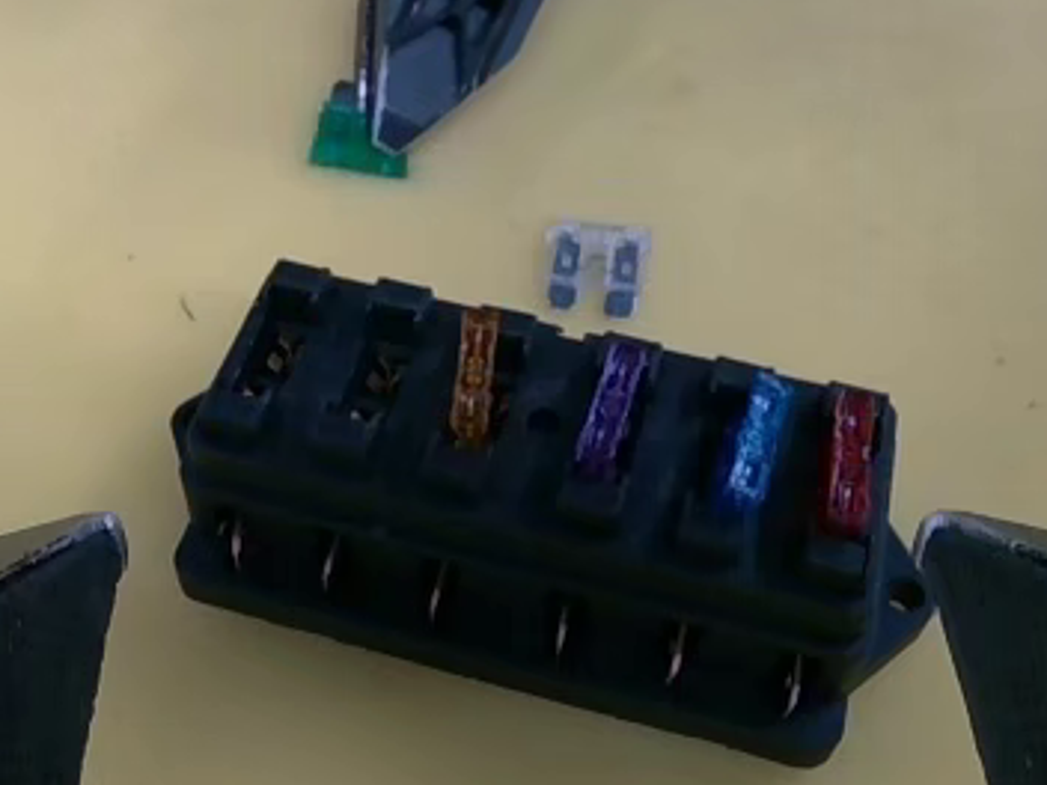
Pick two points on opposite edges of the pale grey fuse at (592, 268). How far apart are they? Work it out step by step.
Physical size ≈ 1.6 cm
Opposite edges: (548, 264), (642, 274)
Size in the image = √((642 − 548)² + (274 − 264)²) = 95 px
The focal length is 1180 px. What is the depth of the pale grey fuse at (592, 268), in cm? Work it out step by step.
Depth = focal length × physical size / size in the image = 1180 × 1.6 / 95 = 19.9 cm
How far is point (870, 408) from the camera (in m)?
0.147
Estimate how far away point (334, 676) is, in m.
0.161
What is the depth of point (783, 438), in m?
0.148
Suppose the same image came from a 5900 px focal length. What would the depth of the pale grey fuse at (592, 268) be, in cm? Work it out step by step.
Depth = focal length × physical size / size in the image = 5900 × 1.6 / 95 = 99.4 cm
